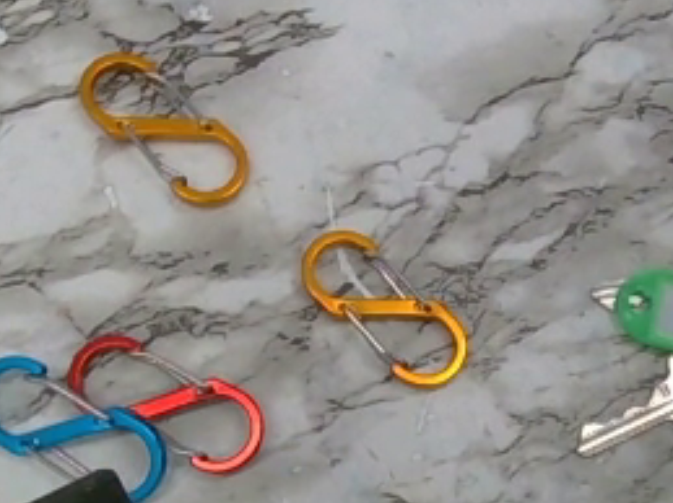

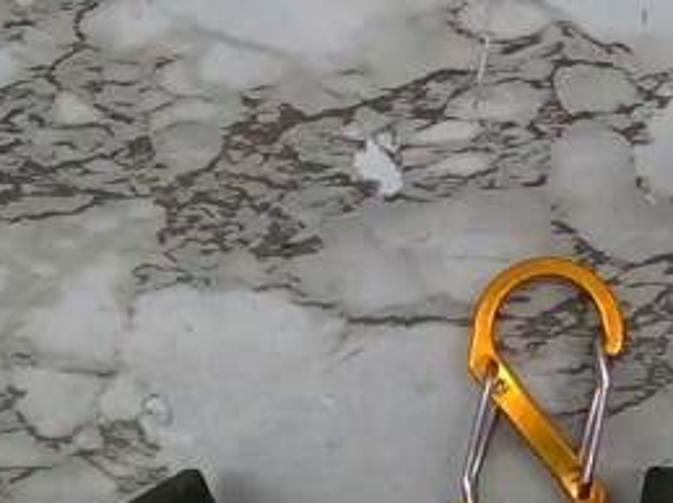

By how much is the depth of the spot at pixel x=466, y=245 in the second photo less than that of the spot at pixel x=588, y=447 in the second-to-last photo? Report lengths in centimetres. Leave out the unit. 10.6
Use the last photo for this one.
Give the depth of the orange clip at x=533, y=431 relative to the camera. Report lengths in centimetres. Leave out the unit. 14.7
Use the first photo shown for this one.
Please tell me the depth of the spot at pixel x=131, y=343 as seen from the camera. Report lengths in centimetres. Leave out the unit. 26.5
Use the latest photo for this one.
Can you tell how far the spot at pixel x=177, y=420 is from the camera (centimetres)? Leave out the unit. 15.8
